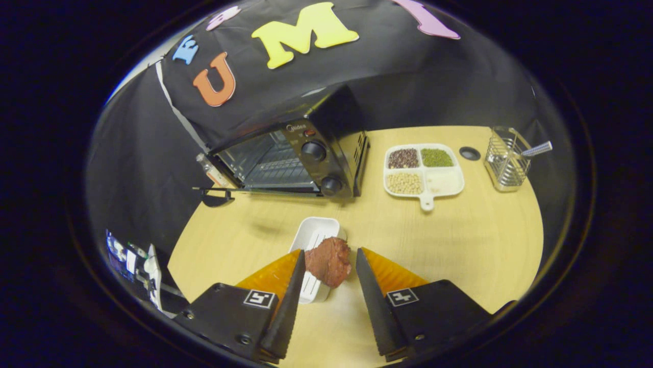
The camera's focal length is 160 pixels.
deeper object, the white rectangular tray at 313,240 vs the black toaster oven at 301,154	white rectangular tray
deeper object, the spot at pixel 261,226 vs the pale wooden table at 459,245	spot at pixel 261,226
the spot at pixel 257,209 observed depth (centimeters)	41
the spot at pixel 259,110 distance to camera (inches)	23
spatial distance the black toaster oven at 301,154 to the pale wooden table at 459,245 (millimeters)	297
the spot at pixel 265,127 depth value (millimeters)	221
